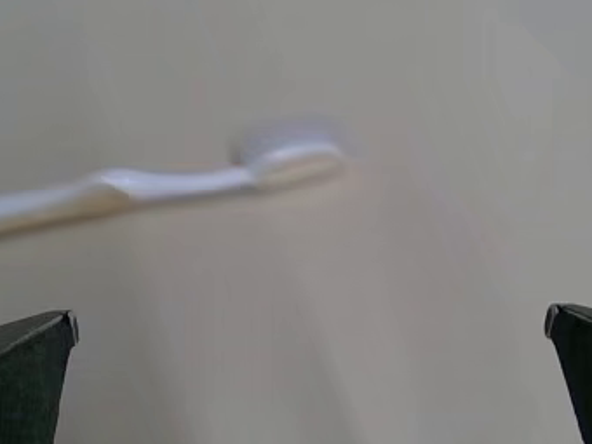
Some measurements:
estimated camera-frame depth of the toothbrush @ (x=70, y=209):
19.1cm
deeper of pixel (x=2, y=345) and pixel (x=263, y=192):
pixel (x=263, y=192)
